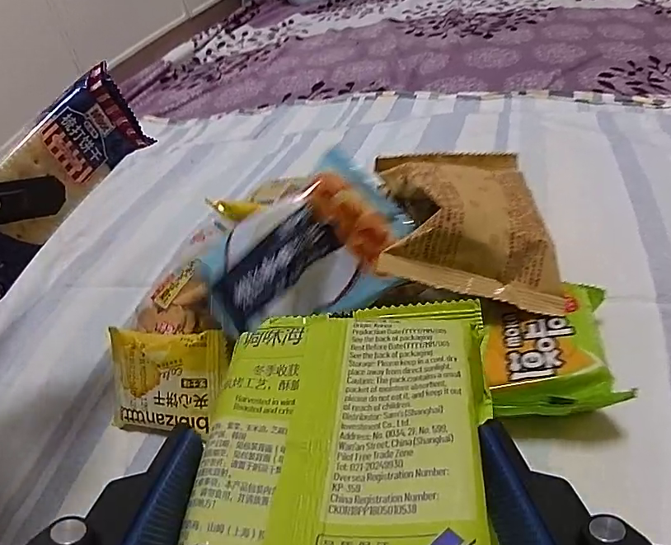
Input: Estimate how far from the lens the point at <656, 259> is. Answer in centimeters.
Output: ~24.3 cm
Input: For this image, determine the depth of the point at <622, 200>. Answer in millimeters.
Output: ~294 mm
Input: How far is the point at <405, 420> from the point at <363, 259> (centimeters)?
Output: ~11.7 cm
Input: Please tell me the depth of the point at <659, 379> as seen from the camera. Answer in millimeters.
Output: ~187 mm
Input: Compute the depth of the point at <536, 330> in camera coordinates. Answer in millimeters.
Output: ~199 mm
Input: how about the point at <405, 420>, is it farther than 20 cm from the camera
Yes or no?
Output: no
